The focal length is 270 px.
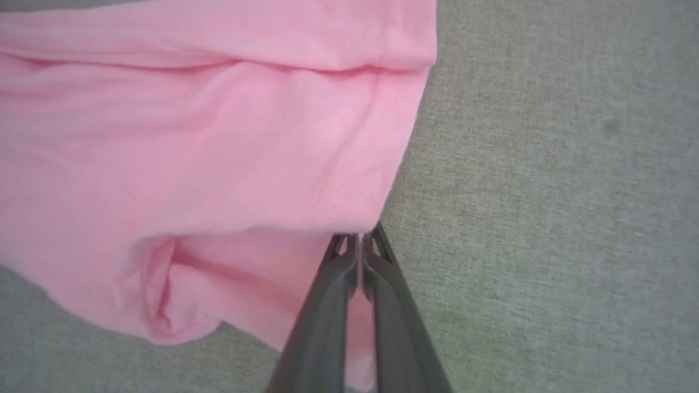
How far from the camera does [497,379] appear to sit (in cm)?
9.9

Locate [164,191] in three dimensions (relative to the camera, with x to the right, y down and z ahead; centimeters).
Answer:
(-7.5, -0.1, 10.8)

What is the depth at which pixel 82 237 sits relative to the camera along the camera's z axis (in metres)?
0.106

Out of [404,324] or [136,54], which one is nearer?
[404,324]

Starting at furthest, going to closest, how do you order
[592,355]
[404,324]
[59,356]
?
1. [59,356]
2. [592,355]
3. [404,324]

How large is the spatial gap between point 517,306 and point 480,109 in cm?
8.3

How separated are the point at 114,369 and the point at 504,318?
0.166 meters

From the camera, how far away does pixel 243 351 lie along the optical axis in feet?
0.361

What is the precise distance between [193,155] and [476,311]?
0.129m

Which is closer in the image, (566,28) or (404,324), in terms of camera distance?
(404,324)

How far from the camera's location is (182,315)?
0.103 meters

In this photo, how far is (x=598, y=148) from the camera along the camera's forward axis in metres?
0.111

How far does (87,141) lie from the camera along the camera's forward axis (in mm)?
111

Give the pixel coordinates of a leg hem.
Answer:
(369, 207)

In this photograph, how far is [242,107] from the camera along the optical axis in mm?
112

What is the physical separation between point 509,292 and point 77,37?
21.1cm

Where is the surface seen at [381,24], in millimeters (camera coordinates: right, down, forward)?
(13, -69, 108)

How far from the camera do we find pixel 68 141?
0.364ft
